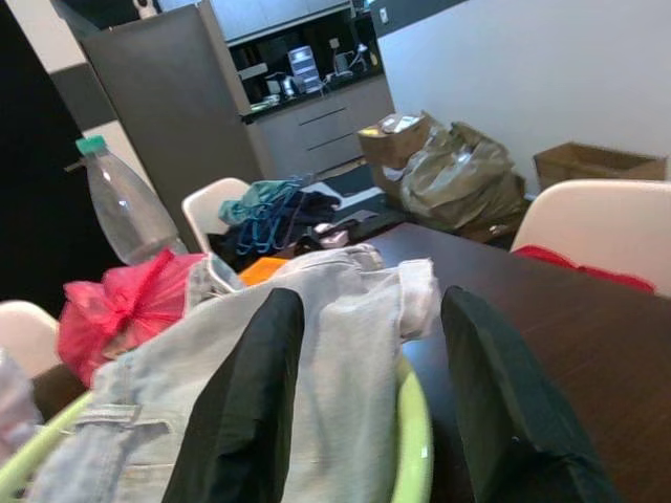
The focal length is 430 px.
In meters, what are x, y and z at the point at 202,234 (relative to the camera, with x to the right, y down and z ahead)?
(-0.370, -0.046, 1.177)

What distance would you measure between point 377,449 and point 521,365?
159 mm

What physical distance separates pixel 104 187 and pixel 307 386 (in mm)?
389

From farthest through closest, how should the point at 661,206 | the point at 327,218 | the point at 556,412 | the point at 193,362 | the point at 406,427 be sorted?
the point at 327,218 → the point at 661,206 → the point at 193,362 → the point at 406,427 → the point at 556,412

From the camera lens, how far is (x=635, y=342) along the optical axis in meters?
0.33

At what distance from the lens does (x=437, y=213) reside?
156.5 cm

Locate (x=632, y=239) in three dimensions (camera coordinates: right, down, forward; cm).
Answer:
(34.7, -1.3, 49.0)

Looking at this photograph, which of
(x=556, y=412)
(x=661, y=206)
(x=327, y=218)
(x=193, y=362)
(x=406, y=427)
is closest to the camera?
(x=556, y=412)

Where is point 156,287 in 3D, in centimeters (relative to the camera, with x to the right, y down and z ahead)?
(-19.2, 4.0, 45.3)

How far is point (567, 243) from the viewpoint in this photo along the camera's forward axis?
558mm

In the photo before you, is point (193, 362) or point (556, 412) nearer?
point (556, 412)

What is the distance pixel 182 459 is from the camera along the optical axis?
0.207 feet

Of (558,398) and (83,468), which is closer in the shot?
(558,398)

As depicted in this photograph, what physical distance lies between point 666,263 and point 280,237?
84.7 centimetres

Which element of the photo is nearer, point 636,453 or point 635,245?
point 636,453

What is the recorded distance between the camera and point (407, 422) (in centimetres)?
21.6

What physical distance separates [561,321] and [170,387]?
1.066 ft

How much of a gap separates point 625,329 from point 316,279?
25.6cm

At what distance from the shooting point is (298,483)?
21.8cm

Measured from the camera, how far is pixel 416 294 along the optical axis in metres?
0.27

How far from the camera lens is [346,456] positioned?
218mm

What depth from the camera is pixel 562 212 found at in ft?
1.83

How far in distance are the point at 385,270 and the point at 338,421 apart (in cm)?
12.0
